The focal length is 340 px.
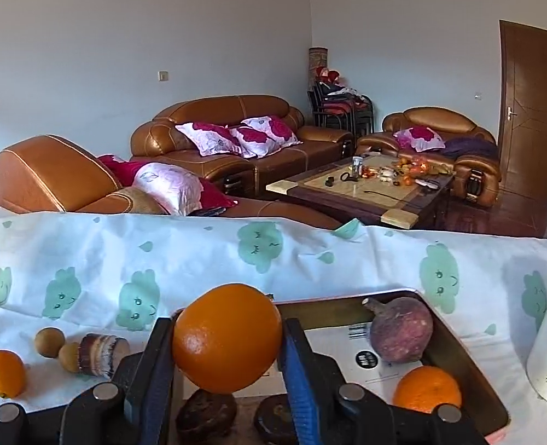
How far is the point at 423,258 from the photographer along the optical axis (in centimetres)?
29.6

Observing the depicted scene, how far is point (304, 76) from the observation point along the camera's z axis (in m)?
4.26

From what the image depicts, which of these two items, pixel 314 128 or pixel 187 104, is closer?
pixel 187 104

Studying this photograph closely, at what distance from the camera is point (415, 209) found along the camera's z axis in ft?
4.85

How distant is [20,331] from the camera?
0.792 ft

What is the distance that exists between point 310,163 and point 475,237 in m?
2.67

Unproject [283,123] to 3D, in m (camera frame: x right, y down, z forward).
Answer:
(0.111, -0.973, 3.221)

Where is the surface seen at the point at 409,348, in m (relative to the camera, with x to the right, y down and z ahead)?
(0.101, 0.089, 0.217)

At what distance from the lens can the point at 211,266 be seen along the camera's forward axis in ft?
0.98

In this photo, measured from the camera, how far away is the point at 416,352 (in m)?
0.22

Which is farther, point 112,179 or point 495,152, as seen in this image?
point 495,152

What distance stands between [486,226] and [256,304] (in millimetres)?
3101

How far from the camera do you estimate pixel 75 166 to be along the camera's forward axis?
1.09 m

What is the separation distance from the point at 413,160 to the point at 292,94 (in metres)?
2.37

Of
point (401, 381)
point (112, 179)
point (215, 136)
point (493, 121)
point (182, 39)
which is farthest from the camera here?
point (493, 121)

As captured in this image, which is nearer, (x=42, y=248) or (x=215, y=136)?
(x=42, y=248)

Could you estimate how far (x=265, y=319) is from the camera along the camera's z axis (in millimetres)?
106

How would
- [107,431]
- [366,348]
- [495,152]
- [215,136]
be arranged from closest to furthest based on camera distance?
1. [107,431]
2. [366,348]
3. [215,136]
4. [495,152]

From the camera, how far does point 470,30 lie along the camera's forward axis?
3.08m

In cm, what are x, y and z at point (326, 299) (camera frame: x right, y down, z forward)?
(4.1, 5.7, 24.9)

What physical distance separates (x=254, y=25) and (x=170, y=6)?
1.15 metres

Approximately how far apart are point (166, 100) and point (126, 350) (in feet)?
9.33

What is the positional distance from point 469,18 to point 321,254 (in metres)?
4.41
